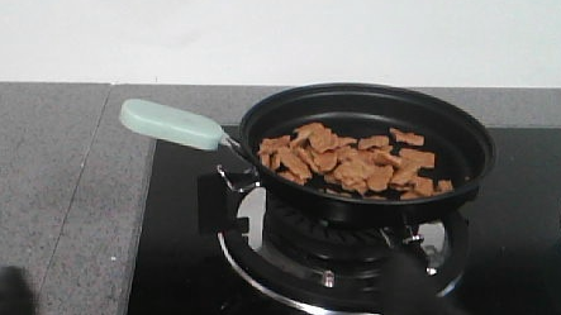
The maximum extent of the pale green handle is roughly 3 inches.
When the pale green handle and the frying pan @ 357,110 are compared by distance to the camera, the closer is the pale green handle.
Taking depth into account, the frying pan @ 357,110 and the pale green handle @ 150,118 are 7 inches apart.
